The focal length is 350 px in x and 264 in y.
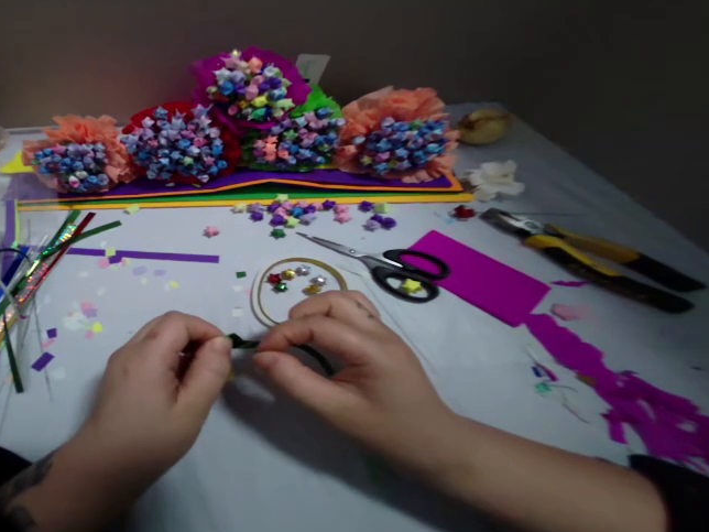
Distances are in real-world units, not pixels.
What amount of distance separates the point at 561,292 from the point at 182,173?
370 mm

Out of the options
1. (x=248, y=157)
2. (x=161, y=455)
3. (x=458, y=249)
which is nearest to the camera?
(x=161, y=455)

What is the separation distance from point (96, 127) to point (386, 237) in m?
0.324

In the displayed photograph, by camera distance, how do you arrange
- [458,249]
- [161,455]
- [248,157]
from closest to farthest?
1. [161,455]
2. [248,157]
3. [458,249]

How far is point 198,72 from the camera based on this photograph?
28.3cm

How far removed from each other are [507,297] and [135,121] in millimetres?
399

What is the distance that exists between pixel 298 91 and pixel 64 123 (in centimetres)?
23.6

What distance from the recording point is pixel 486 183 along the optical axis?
1.456 feet

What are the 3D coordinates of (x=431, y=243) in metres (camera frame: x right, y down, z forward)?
(0.065, -0.031, 0.395)

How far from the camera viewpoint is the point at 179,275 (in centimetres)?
29.1

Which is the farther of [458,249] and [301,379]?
[458,249]

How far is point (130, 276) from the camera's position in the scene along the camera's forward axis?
10.84 inches

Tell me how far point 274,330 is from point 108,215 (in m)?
0.246

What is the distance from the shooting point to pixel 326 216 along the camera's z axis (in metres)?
0.376

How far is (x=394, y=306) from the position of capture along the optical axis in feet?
1.127

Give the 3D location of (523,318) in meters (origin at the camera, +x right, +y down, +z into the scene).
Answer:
(0.121, 0.051, 0.377)

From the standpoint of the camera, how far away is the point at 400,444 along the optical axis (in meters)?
0.207

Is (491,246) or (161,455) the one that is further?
(491,246)

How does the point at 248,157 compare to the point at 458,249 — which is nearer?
the point at 248,157

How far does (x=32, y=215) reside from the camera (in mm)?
267

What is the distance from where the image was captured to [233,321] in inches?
11.45

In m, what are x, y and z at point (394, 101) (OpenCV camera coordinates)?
(0.039, -0.214, 0.364)

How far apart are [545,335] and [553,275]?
0.079 meters
